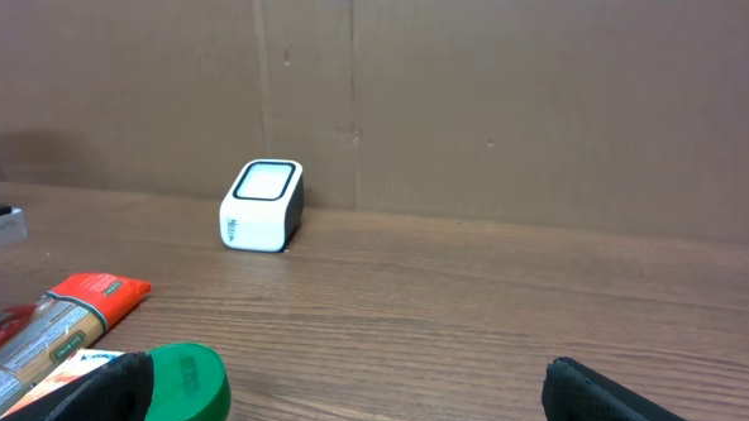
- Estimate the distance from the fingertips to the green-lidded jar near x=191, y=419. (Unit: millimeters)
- 154 mm.
